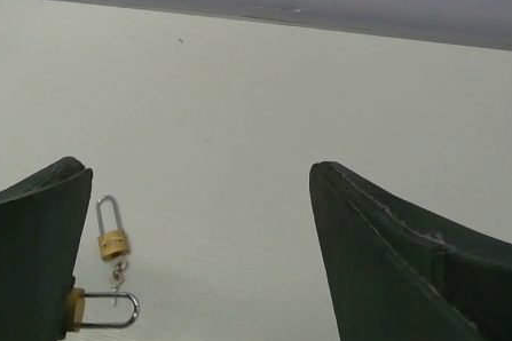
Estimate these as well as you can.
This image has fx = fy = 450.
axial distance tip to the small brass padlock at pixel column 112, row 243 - 4.8in
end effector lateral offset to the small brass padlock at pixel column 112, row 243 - left 3.8in
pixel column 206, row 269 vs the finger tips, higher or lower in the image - lower
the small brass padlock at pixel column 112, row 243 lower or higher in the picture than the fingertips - lower
